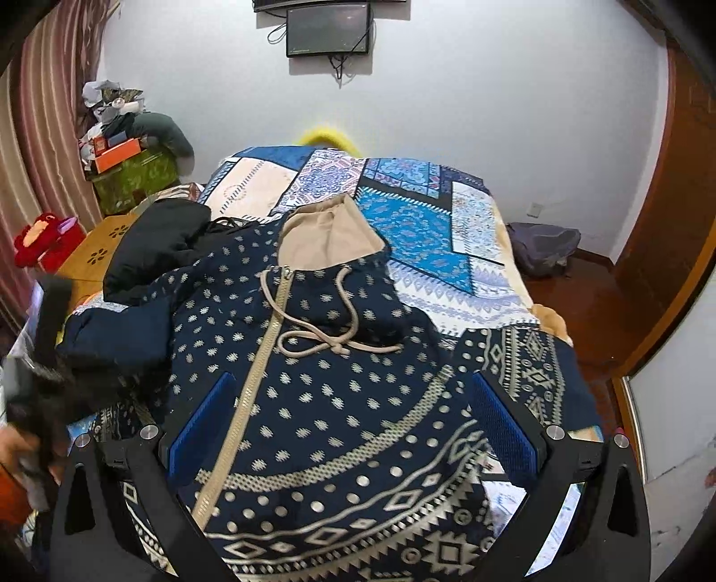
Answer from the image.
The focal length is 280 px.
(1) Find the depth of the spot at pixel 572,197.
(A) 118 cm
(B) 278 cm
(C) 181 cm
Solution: A
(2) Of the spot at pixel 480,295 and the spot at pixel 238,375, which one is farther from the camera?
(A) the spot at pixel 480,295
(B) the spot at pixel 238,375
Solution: A
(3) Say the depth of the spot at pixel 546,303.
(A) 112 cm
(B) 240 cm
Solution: A
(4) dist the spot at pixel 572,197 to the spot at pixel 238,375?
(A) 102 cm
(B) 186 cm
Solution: B
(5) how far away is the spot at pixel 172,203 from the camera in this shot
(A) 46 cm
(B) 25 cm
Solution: A
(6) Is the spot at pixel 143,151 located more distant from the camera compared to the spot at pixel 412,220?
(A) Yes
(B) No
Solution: A
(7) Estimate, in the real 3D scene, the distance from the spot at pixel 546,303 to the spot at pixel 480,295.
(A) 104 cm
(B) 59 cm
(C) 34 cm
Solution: A
